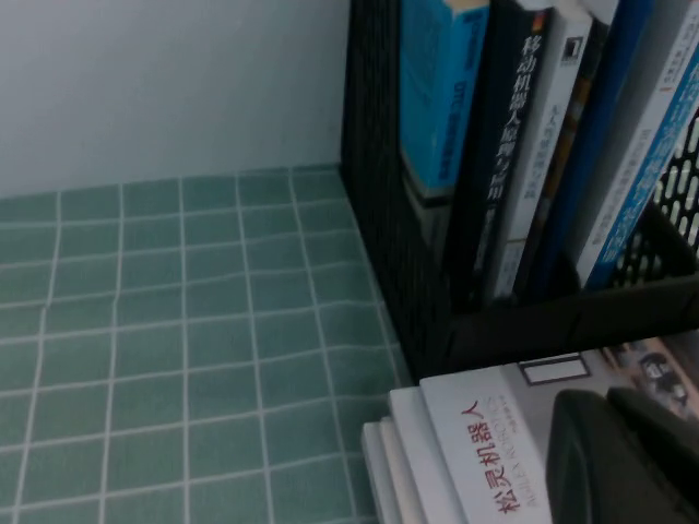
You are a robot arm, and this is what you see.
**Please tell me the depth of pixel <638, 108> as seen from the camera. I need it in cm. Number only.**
33.1

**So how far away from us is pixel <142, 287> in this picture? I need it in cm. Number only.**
53.0

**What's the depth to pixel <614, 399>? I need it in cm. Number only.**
10.8

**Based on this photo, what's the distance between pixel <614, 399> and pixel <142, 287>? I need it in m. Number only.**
0.471

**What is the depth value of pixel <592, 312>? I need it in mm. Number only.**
415

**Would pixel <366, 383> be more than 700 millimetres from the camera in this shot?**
no

